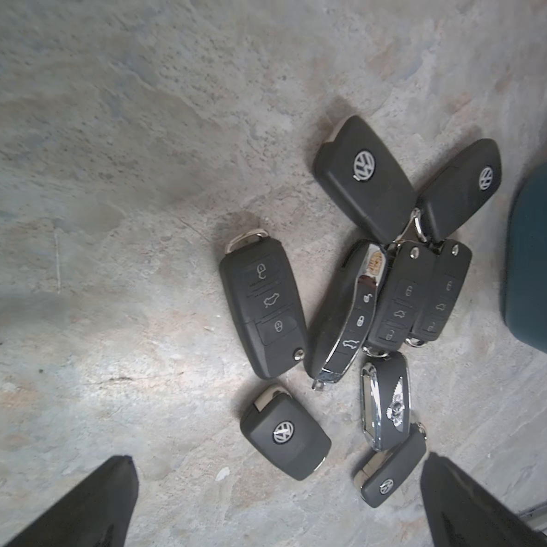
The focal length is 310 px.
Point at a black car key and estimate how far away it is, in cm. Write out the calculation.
Position in the image: (256, 270)
Opposite edges: (244, 233), (284, 371)
Apparent span = √((284 − 244)² + (371 − 233)²) = 144 px
Actual span ≈ 6.7 cm
Depth = focal length × actual span / apparent span = 310 × 6.7 / 144 = 14.4 cm
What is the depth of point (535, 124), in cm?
21.5
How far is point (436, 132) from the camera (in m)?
0.18
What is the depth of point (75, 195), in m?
0.11
